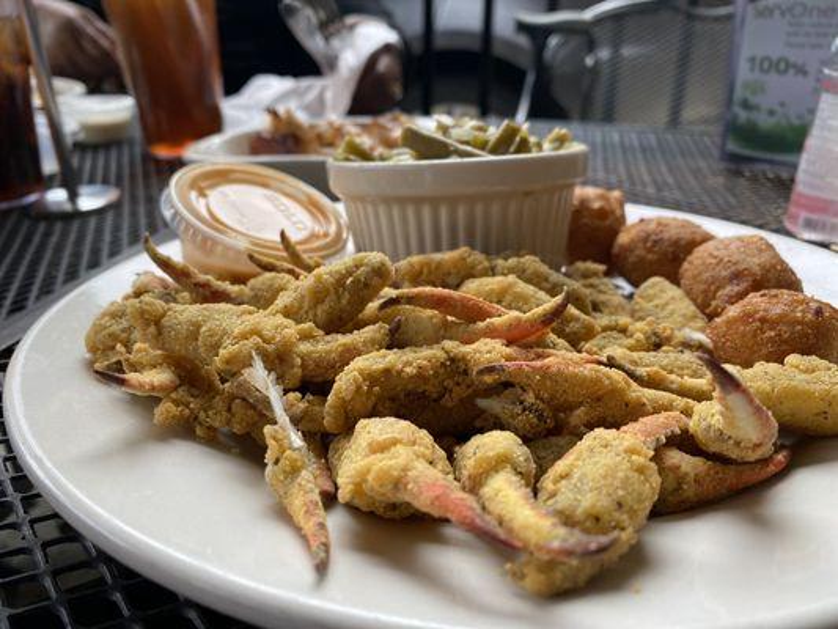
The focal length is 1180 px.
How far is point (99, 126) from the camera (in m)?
0.76
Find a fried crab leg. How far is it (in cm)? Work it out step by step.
Location: (582, 390)
Edge pixels: (478, 370), (690, 412)
Size in pixels = sqrt((690 - 478)^2 + (412 - 370)^2) = 216 px
Physical size ≈ 5.3 cm
Depth = focal length * physical size / size in pixels = 1180 * 5.3 / 216 = 29.0 cm
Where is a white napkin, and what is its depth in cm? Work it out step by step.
Location: (310, 87)
Edge pixels: (225, 126), (398, 36)
Size in pixels = sqrt((398 - 225)^2 + (126 - 36)^2) = 195 px
Physical size ≈ 15.2 cm
Depth = focal length * physical size / size in pixels = 1180 * 15.2 / 195 = 92.0 cm
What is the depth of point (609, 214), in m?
0.45
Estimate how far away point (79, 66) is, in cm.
99.8
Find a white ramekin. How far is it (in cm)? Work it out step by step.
Location: (461, 202)
Edge pixels: (348, 205), (571, 198)
Size in pixels = sqrt((571 - 348)^2 + (205 - 198)^2) = 223 px
Physical size ≈ 7.8 cm
Depth = focal length * physical size / size in pixels = 1180 * 7.8 / 223 = 41.3 cm
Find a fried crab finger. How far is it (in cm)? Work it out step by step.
Location: (294, 470)
Edge pixels: (257, 354), (324, 568)
Size in pixels = sqrt((324 - 257)^2 + (568 - 354)^2) = 224 px
Physical size ≈ 5.0 cm
Depth = focal length * physical size / size in pixels = 1180 * 5.0 / 224 = 26.3 cm
